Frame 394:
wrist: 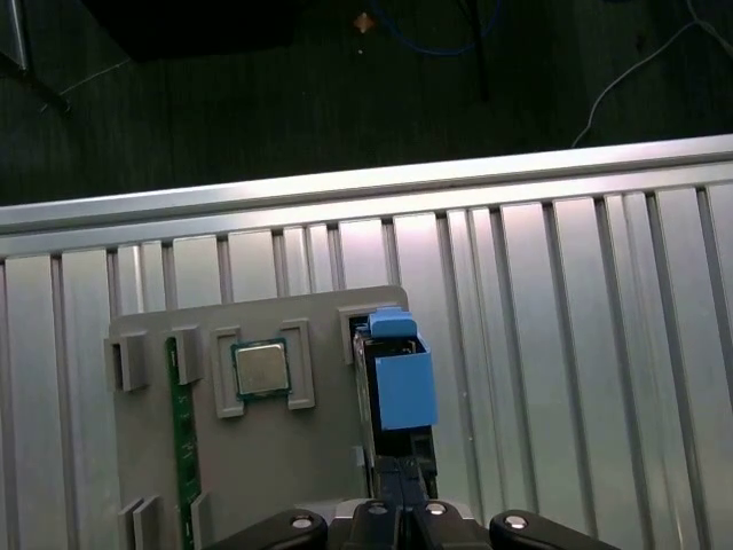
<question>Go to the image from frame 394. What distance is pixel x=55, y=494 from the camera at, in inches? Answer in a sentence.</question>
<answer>Pixel x=55, y=494 has a depth from the camera of 12.0 inches.</answer>
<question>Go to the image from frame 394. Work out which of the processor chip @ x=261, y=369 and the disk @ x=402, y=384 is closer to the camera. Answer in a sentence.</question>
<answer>Depth-wise, of the processor chip @ x=261, y=369 and the disk @ x=402, y=384, the nearer is the disk.</answer>
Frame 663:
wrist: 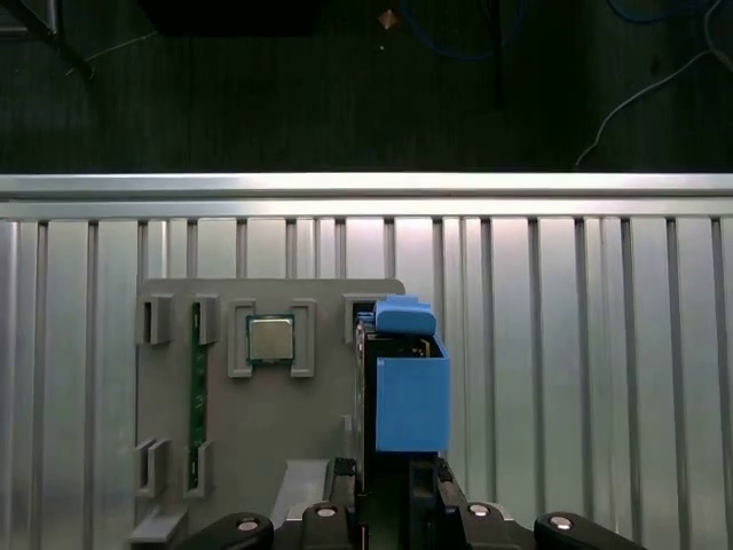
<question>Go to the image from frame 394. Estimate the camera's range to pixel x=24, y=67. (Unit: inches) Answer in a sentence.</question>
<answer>The scene depth at pixel x=24, y=67 is 42.5 inches.</answer>
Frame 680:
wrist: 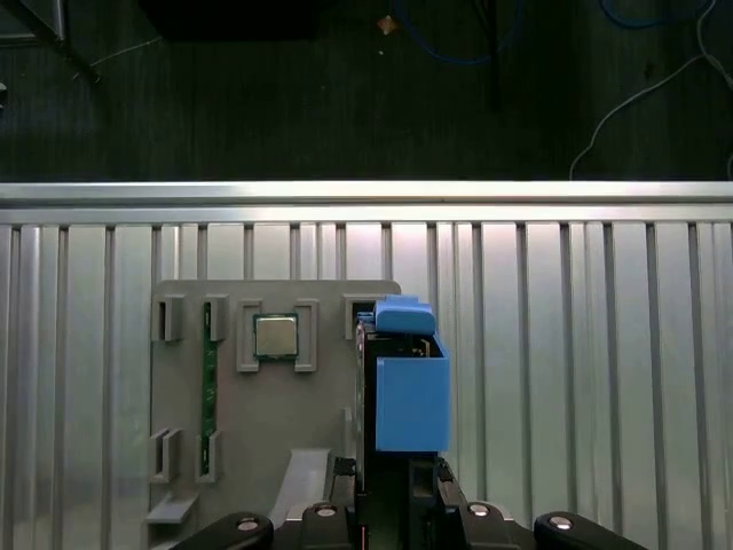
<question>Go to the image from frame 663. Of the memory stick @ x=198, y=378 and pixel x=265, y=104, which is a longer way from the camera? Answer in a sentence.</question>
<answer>Checking the memory stick @ x=198, y=378 against pixel x=265, y=104, the farther from the camera turns out to be pixel x=265, y=104.</answer>
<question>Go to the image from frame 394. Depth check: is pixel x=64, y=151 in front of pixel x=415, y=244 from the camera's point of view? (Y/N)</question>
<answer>N</answer>
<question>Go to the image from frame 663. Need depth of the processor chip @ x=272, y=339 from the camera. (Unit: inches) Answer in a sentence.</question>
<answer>The estimated depth of the processor chip @ x=272, y=339 from the camera is 13.4 inches.</answer>
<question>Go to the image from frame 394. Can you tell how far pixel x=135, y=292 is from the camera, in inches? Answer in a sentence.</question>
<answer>The camera's distance to pixel x=135, y=292 comes out to 12.4 inches.</answer>
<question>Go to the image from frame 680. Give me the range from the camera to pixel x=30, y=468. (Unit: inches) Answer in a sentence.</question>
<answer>The distance between the lens and pixel x=30, y=468 is 14.7 inches.</answer>
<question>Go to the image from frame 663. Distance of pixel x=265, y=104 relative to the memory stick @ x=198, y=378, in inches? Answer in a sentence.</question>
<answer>The straight-line distance between the memory stick @ x=198, y=378 and pixel x=265, y=104 is 40.2 inches.</answer>
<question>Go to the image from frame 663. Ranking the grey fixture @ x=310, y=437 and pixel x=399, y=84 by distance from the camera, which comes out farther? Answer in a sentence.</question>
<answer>Measured from the camera, the farther of the grey fixture @ x=310, y=437 and pixel x=399, y=84 is pixel x=399, y=84.</answer>
